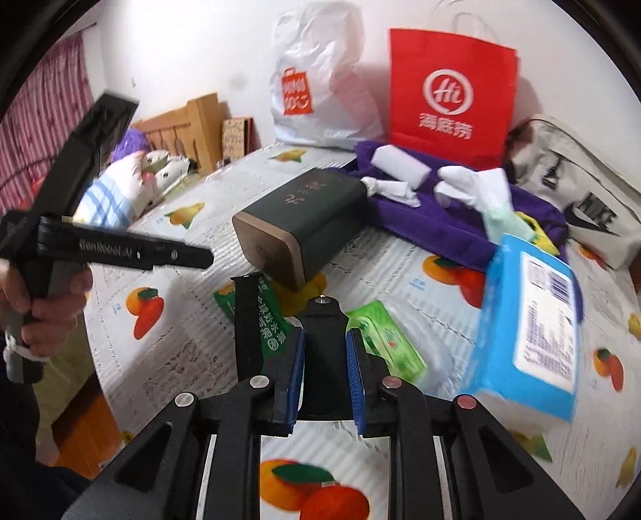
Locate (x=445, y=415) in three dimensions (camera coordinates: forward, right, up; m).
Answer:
(0.062, 0.038, -0.045)

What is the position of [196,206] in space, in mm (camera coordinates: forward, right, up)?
(352, -208, 106)

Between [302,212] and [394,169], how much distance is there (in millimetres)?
201

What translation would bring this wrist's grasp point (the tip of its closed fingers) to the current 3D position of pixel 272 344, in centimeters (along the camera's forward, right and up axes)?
(5.6, -4.3, -2.1)

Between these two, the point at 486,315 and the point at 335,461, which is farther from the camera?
the point at 486,315

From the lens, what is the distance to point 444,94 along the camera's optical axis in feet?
0.989

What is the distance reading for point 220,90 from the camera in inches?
28.11

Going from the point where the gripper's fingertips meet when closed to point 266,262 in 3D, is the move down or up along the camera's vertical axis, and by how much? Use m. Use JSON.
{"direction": "up", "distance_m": 0.046}

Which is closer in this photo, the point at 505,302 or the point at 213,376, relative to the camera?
the point at 505,302

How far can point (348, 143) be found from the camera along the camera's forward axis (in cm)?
43.9

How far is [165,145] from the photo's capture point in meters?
1.102

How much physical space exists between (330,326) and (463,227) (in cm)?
24.4

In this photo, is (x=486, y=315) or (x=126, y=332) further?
(x=126, y=332)

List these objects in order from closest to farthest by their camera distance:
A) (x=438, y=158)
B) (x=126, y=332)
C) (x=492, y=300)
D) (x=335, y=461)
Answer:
1. (x=335, y=461)
2. (x=492, y=300)
3. (x=126, y=332)
4. (x=438, y=158)

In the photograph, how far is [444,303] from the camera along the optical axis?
21.1cm

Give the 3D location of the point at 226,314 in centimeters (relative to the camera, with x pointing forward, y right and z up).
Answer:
(21.2, -9.1, -3.9)

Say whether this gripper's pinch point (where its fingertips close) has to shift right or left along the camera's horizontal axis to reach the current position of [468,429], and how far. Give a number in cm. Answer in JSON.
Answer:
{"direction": "right", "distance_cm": 3.9}

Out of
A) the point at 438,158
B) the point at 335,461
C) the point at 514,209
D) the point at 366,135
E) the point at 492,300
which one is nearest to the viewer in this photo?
the point at 335,461

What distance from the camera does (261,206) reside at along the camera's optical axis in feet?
0.725

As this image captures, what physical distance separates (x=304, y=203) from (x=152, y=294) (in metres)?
0.199

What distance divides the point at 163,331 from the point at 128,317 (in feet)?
0.211

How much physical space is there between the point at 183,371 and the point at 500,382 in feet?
0.762

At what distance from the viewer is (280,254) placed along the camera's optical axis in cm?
20.2

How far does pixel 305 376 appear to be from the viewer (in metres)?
0.107

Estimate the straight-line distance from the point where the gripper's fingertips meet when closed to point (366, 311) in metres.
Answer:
0.057

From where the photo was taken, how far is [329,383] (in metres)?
0.104

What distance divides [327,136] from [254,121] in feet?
1.589
